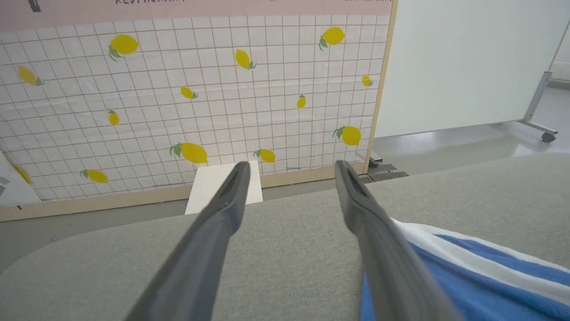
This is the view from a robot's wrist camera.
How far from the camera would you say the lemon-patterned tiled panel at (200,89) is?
It's about 67.6 centimeters away.

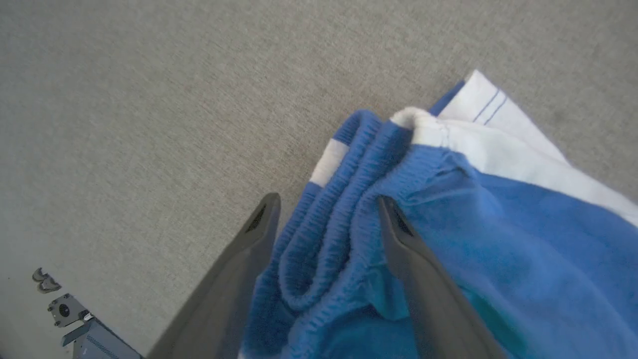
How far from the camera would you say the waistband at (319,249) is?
It's about 12.6 centimeters away.

